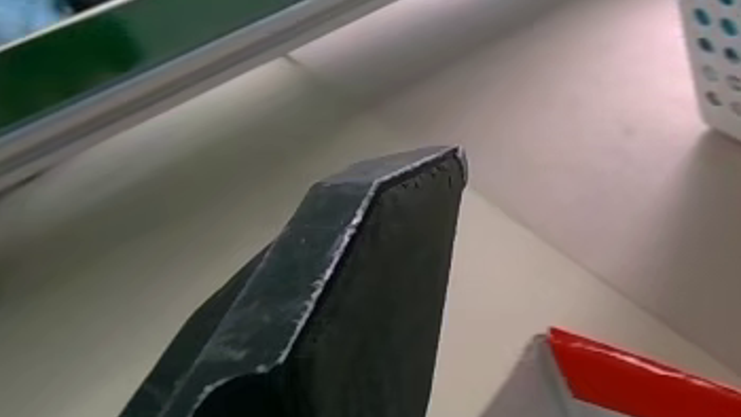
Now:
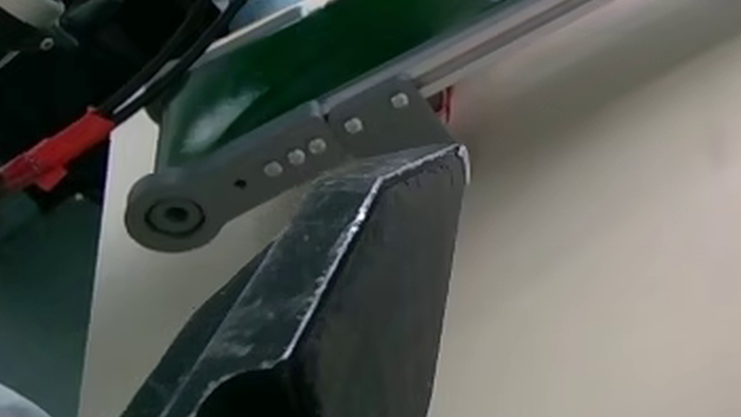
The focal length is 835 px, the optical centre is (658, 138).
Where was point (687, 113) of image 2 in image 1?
[253, 220]
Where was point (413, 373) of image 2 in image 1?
on the gripper
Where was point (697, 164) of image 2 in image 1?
hidden
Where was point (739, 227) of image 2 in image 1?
hidden
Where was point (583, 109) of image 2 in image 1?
[140, 228]
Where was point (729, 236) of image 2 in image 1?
hidden
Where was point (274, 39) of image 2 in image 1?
out of view
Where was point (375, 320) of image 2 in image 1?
on the gripper
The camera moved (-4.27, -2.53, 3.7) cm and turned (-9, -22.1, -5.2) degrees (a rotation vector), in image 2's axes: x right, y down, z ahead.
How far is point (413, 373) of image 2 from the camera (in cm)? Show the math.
Same point in image 1: it moves with the camera, so can't triangulate
Depth ≈ 8.0 cm
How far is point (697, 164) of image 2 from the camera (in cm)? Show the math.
Same point in image 1: hidden, so can't triangulate
Depth ≈ 36.4 cm
